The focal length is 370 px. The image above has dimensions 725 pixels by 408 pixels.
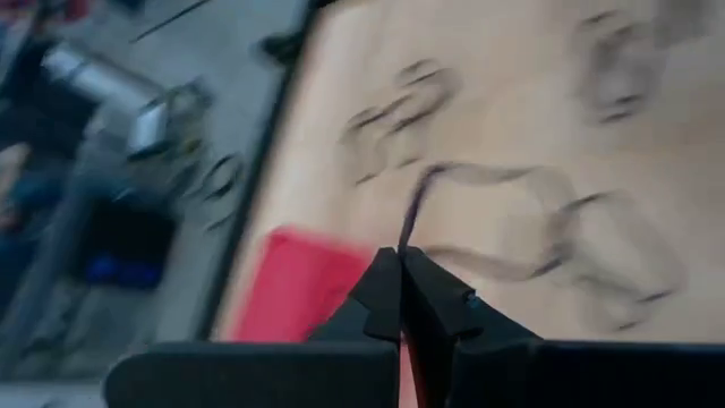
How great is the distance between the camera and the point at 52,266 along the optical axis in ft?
7.280

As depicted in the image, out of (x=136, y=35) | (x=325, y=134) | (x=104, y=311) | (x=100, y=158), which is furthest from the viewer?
(x=136, y=35)

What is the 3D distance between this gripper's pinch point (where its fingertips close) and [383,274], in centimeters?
2.4

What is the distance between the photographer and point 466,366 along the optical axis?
0.179ft

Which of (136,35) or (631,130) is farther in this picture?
(136,35)

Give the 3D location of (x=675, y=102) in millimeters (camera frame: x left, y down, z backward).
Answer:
(-195, -66, -229)

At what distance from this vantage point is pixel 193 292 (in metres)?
2.094

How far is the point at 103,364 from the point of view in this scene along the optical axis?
7.809 feet

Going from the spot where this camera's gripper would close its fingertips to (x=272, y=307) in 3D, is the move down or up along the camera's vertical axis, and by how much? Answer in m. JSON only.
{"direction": "down", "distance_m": 0.070}

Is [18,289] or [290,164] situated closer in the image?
[290,164]

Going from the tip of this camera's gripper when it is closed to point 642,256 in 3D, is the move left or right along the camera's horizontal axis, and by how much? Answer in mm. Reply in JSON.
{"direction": "right", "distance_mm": 153}

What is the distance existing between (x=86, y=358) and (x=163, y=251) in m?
0.824

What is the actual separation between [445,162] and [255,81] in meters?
2.441

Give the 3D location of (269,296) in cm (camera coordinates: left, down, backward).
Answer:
(8.7, 8.0, -32.9)

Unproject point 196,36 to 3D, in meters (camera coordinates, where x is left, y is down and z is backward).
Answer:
(1.475, -1.490, -3.176)

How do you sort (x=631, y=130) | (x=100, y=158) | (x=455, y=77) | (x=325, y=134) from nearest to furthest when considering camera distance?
(x=631, y=130)
(x=455, y=77)
(x=325, y=134)
(x=100, y=158)

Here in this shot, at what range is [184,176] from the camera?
8.630ft

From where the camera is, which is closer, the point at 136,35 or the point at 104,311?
the point at 104,311

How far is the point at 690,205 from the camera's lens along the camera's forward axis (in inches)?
8.19

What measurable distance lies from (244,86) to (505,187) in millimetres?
2595

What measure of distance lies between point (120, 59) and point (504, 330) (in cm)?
361.6

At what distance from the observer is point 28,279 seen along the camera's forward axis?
85.00 inches

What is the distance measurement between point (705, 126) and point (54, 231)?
293.1cm

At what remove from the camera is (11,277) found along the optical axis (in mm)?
2108

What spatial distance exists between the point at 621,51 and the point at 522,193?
0.398ft

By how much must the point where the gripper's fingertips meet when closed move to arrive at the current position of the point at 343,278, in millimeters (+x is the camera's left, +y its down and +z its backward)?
(27, 37, -181)

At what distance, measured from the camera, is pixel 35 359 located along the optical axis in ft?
7.173
